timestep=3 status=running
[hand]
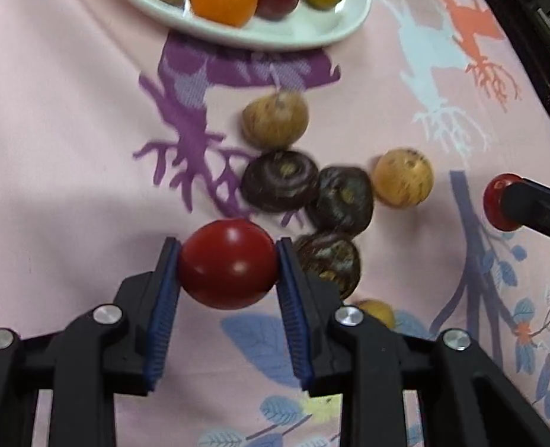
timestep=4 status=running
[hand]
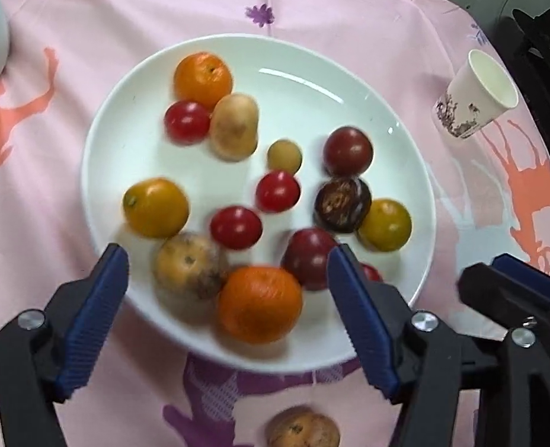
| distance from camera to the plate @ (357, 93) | 30.1 cm. |
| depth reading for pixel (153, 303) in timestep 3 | 8.8 cm. |
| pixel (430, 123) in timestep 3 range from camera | 29.9 cm. |
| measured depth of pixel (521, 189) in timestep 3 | 14.9 cm. |
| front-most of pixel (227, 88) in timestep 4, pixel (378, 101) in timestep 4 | Pixel (227, 88) in timestep 4. |
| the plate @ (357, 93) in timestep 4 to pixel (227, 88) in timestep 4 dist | 12.1 cm. |
